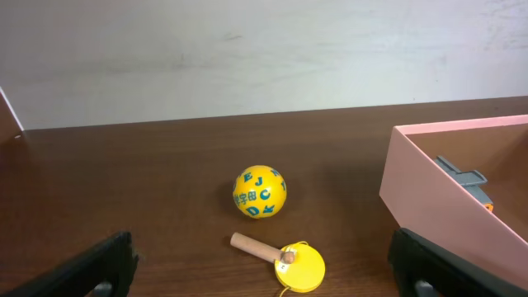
I need to move sideways to line up with the wooden handle, and the move is 6 mm right.
I need to move sideways to line up with the yellow lettered ball, and the move is 7 mm left.
I need to move sideways to line up with the disc, and the move is 34 mm right.
